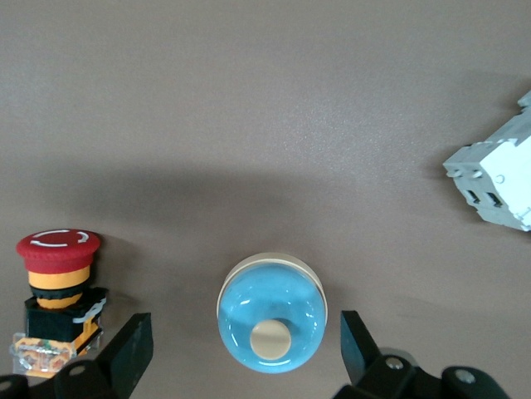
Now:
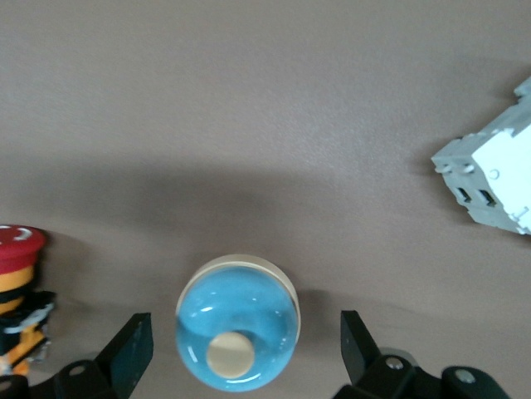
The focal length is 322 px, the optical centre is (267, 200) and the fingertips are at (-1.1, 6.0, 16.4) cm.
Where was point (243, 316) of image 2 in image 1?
[280, 306]
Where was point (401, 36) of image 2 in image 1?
[415, 55]
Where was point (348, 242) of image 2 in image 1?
[368, 240]
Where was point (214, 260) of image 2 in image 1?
[249, 258]
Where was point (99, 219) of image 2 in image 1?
[146, 223]
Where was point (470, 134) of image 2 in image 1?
[478, 142]
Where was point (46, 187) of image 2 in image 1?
[99, 195]
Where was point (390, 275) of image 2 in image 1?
[407, 269]
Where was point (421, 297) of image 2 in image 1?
[434, 289]
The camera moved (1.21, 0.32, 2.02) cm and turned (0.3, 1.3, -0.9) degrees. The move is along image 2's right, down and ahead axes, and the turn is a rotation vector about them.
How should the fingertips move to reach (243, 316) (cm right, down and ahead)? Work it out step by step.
Match in image 1: (280, 306)
Lens distortion: small
Without the rotation = (280, 306) rotated by (-0.3, -1.3, 0.9) degrees = (271, 308)
Parallax in x = 271 - 243 = 28 px
Pixels from centre = 271 - 267 = 4 px
Depth = (focal length * move right - pixels from centre * move ahead) / parallax = (322 * 1.21 - 4 * 2.02) / 28 = (389.62 - 8.08) / 28 = 381.54 / 28 = 13.6 cm
Right of the camera = (x - centre x) * depth / focal length = (243 - 267) * 13.6 / 322 = -1.0 cm
Down from the camera = (y - centre y) * depth / focal length = (316 - 200) * 13.6 / 322 = 4.9 cm
Offset = (right, down, depth) - fingertips = (-1.0, 4.9, 13.6) - (-1.1, 6.0, 16.4) = (0.1, -1.1, -2.8) cm
Between the fingers? maybe
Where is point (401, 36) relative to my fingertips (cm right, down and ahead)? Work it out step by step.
Match in image 1: (415, 55)
Lens distortion: small
Without the rotation = (415, 55) rotated by (-0.3, -1.3, 0.9) degrees = (408, 61)
Parallax in y = 61 - 36 = 25 px
Pixels from centre = 61 - 200 = -139 px
Depth = (focal length * move down - pixels from centre * move ahead) / parallax = (322 * 0.32 - (-139) * 2.02) / 25 = (103.04 - (-280.78)) / 25 = 383.82 / 25 = 15.4 cm
Right of the camera = (x - centre x) * depth / focal length = (401 - 267) * 15.4 / 322 = 6.4 cm
Down from the camera = (y - centre y) * depth / focal length = (36 - 200) * 15.4 / 322 = -7.8 cm
Offset = (right, down, depth) - fingertips = (6.4, -7.8, 15.4) - (-1.1, 6.0, 16.4) = (7.5, -13.8, -1.0) cm
Between the fingers? no
